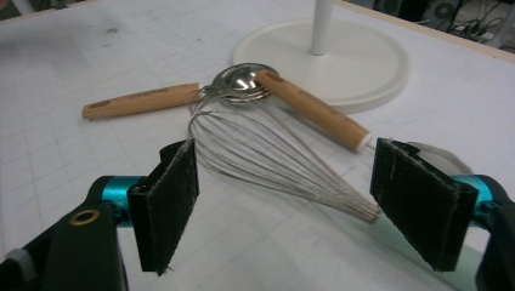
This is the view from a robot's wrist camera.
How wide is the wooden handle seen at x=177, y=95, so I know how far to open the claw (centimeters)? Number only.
1.9

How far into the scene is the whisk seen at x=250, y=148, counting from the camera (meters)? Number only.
0.232

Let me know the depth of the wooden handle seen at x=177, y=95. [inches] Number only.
10.6

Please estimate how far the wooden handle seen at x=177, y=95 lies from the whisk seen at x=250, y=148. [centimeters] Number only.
9.9

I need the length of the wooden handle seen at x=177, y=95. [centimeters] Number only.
11.5

